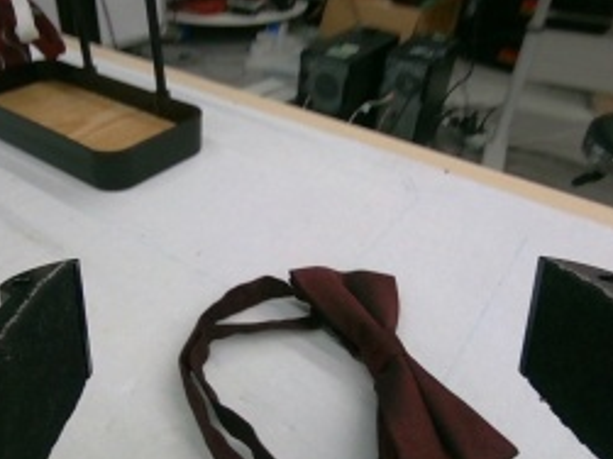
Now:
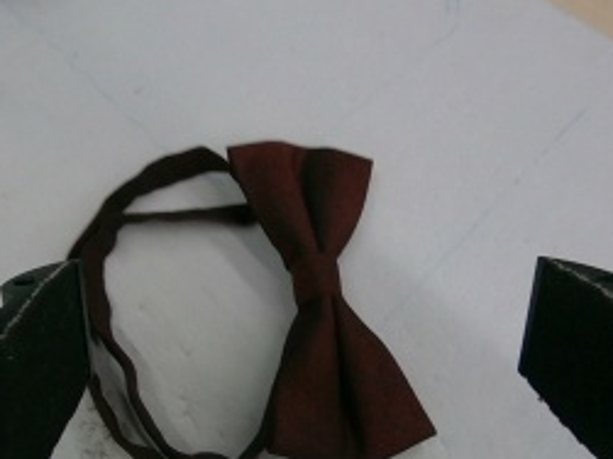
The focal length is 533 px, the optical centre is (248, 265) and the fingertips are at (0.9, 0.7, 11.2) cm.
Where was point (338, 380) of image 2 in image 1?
[428, 414]
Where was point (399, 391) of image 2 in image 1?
[478, 421]
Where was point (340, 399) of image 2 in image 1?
[434, 429]
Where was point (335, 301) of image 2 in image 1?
[406, 358]
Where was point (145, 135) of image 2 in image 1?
[212, 281]
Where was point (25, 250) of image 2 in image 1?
[131, 365]
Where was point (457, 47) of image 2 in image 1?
[424, 209]
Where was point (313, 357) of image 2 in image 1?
[405, 395]
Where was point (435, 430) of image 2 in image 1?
[517, 450]
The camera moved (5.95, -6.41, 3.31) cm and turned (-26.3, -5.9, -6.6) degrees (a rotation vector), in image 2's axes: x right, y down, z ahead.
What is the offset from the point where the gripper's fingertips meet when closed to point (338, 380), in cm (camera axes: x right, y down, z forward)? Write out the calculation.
Match in image 1: (428, 414)
Lens distortion: small
Corrected for the turn = (428, 414) rotated by (26.3, 5.9, 6.6) degrees = (481, 189)
Disparity in y = 189 - 380 = -191 px
Pixels from centre = 189 - 265 = -76 px
Depth = (focal length * move down - pixels from centre * move ahead) / disparity = (533 * (-6.41) - (-76) * 3.31) / (-191) = (-3416.53 - (-251.56)) / (-191) = -3164.97 / (-191) = 16.6 cm
Right of the camera = (x - centre x) * depth / focal length = (338 - 248) * 16.6 / 533 = 2.8 cm
Down from the camera = (y - centre y) * depth / focal length = (380 - 265) * 16.6 / 533 = 3.6 cm
Offset = (right, down, depth) - fingertips = (2.8, 3.6, 16.6) - (0.9, 0.7, 11.2) = (1.9, 2.9, 5.4) cm
Would the fingertips close on that exact spot? no
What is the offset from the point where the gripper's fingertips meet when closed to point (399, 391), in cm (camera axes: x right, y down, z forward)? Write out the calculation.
Match in image 1: (478, 421)
Lens distortion: small
Corrected for the turn = (478, 421) rotated by (26.3, 5.9, 6.6) degrees = (531, 202)
Disparity in y = 202 - 391 = -189 px
Pixels from centre = 202 - 265 = -63 px
Depth = (focal length * move down - pixels from centre * move ahead) / disparity = (533 * (-6.41) - (-63) * 3.31) / (-189) = (-3416.53 - (-208.53)) / (-189) = -3208 / (-189) = 17.0 cm
Right of the camera = (x - centre x) * depth / focal length = (399 - 248) * 17.0 / 533 = 4.8 cm
Down from the camera = (y - centre y) * depth / focal length = (391 - 265) * 17.0 / 533 = 4.0 cm
Offset = (right, down, depth) - fingertips = (4.8, 4.0, 17.0) - (0.9, 0.7, 11.2) = (3.9, 3.3, 5.8) cm
Would the fingertips close on that exact spot? no
